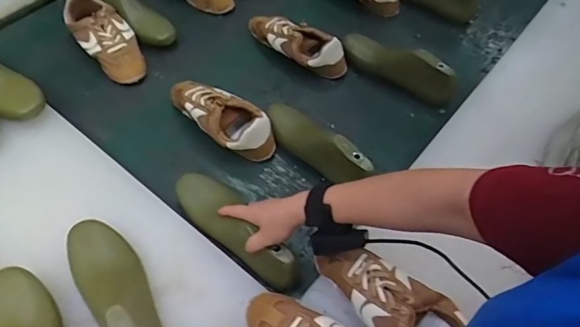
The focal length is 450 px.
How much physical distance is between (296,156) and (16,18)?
674mm

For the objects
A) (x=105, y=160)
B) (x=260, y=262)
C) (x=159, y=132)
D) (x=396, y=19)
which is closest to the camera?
(x=260, y=262)

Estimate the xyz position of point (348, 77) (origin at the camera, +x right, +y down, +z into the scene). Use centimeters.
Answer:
(12.3, -18.0, 93.5)

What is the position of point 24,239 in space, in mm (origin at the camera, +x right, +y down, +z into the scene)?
(-368, 105, 620)

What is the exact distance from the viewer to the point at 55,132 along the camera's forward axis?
73.5 centimetres

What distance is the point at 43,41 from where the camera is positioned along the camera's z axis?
0.901m

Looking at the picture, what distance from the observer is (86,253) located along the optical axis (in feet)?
1.858

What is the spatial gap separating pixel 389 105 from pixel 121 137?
20.16 inches

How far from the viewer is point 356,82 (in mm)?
922

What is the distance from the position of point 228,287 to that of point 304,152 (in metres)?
0.254

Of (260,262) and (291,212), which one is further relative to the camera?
(260,262)

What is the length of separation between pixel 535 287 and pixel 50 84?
34.35 inches

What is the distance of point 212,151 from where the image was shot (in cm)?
77.0

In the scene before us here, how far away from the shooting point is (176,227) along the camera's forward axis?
0.652m

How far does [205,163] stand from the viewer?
764mm

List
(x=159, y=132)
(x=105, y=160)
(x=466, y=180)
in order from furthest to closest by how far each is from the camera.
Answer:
(x=159, y=132) > (x=105, y=160) > (x=466, y=180)

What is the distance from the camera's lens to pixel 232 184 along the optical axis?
75.2 cm

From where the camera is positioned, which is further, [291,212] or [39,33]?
[39,33]

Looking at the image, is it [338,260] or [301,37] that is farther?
[301,37]

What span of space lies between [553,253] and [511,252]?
3.2 centimetres

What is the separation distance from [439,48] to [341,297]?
646 mm

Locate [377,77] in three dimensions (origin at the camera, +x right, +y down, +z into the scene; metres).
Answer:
(0.177, -0.173, 0.901)

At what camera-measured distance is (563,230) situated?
364 millimetres
